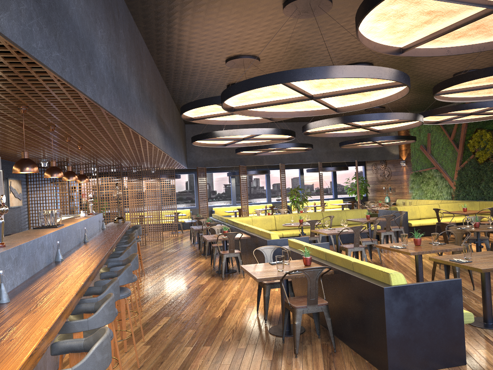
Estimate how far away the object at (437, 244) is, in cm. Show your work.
Edge pixels: (428, 243), (447, 243)
Real size ≈ 28.9 cm
Size in pixels = 447 − 428 = 19 px
Focal length ≈ 430 px
Distance = focal length × real size / size in pixels = 430 × 28.9 / 19 = 654.1 cm
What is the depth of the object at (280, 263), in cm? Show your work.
Edge pixels: (279, 255), (279, 271)
Real size ≈ 19.2 cm
Size in pixels = 271 − 255 = 16 px
Distance = focal length × real size / size in pixels = 430 × 19.2 / 16 = 516.0 cm
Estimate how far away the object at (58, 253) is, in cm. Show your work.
Edge pixels: (58, 241), (56, 262)
Real size ≈ 22.0 cm
Size in pixels = √((58 − 56)² + (262 − 241)²) = 21 px
Distance = focal length × real size / size in pixels = 430 × 22.0 / 21 = 450.5 cm
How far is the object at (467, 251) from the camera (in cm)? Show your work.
Edge pixels: (466, 243), (468, 260)
Real size ≈ 20.4 cm
Size in pixels = √((468 − 466)² + (260 − 243)²) = 17 px
Distance = focal length × real size / size in pixels = 430 × 20.4 / 17 = 516.0 cm
